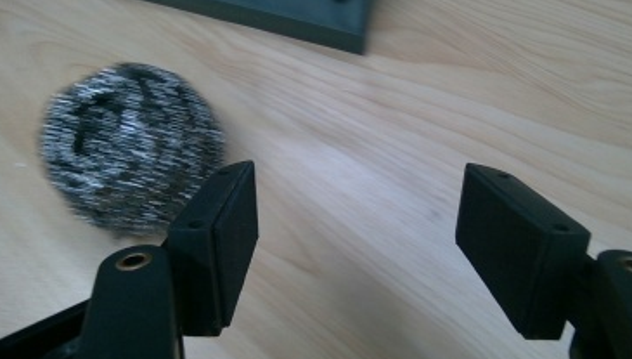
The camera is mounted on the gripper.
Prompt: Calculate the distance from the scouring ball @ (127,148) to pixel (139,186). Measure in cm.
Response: 1.5 cm

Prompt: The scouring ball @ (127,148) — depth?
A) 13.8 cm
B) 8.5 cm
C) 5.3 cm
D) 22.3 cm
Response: A

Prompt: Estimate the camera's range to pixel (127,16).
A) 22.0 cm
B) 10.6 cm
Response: A

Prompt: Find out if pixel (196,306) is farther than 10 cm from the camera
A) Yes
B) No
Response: B

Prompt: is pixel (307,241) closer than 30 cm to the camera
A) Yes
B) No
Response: A

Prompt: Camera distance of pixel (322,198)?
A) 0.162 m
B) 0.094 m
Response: A

